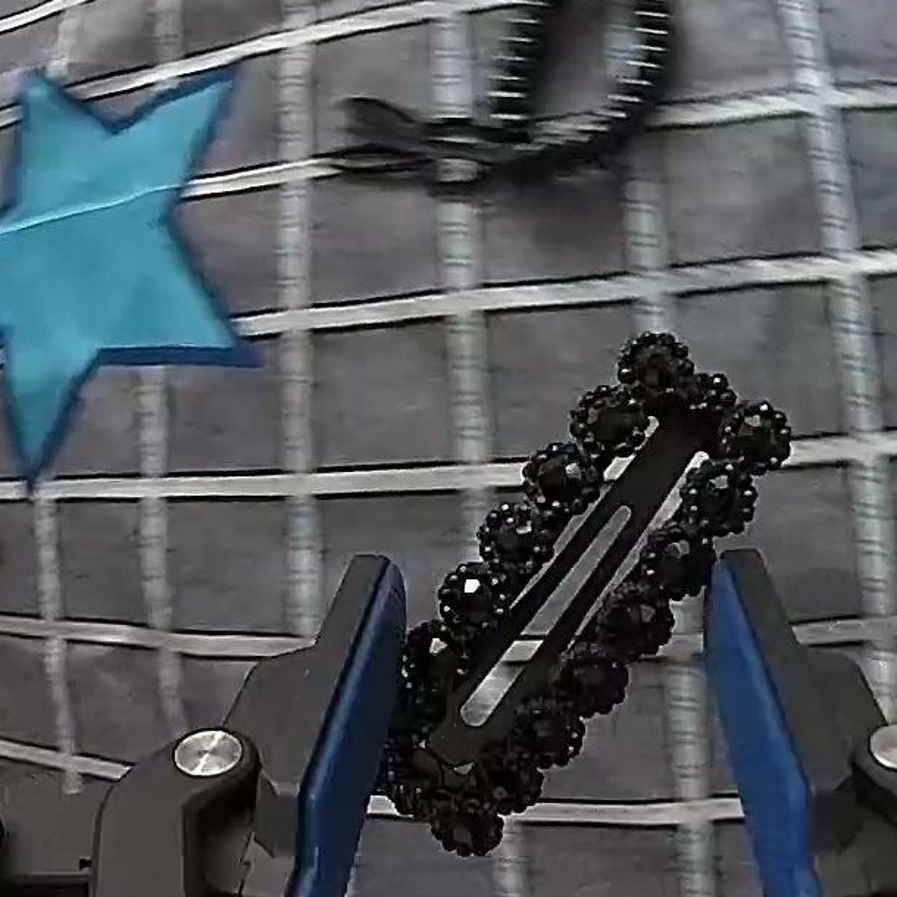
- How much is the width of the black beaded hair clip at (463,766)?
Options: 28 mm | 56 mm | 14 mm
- 28 mm
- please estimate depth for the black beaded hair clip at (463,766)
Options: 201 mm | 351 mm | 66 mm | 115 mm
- 115 mm
